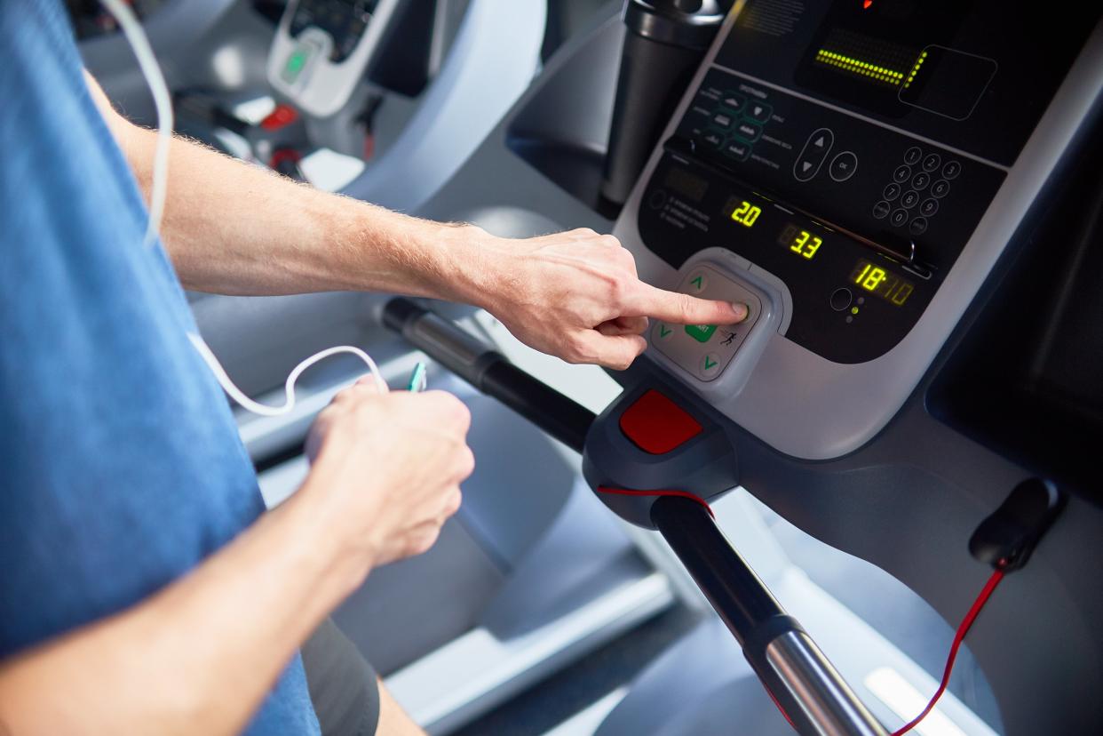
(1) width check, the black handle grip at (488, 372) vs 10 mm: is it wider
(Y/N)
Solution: Y
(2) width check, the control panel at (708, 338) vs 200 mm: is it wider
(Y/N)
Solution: N
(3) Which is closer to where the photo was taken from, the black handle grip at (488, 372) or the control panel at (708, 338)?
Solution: the control panel
